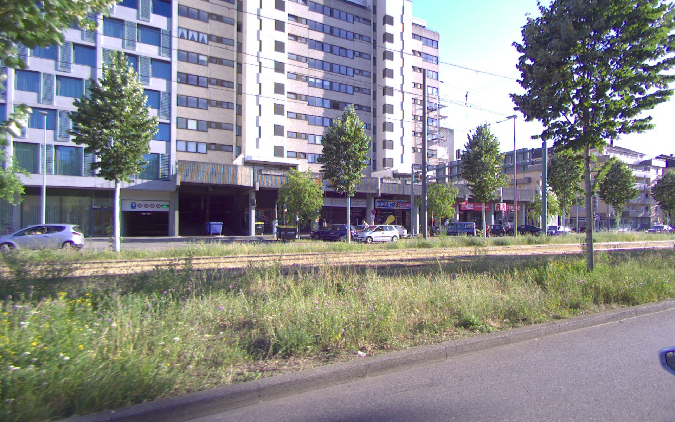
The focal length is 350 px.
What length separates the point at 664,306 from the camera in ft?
19.6

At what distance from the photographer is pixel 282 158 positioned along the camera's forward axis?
140 feet

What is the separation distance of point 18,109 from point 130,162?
415 inches

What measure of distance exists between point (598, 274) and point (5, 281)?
33.0 feet

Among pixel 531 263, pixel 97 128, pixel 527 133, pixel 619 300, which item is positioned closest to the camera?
pixel 619 300

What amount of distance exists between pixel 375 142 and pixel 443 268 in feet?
162

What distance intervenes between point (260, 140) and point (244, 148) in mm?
2512

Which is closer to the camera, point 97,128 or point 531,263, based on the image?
point 531,263

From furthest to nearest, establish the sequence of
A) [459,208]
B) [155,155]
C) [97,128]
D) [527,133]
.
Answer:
[459,208] > [155,155] > [97,128] > [527,133]

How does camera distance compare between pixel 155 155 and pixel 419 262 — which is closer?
pixel 419 262

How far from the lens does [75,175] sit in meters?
29.1

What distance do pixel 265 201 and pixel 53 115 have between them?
2103cm

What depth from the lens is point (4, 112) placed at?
325cm

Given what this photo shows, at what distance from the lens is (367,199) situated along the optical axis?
43.3 meters

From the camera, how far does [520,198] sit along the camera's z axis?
184 ft

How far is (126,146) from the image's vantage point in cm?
1349

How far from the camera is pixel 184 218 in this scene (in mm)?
46402

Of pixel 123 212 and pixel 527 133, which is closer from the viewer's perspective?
pixel 527 133

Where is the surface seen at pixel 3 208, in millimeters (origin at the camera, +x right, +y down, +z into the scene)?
(-60959, -896, 62640)

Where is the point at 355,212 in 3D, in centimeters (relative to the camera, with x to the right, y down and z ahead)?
(227, -13, 4907)

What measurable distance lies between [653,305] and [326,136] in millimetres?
14025

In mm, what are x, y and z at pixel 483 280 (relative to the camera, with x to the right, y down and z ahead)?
(2570, 1158, 6205)

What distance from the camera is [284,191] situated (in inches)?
1198
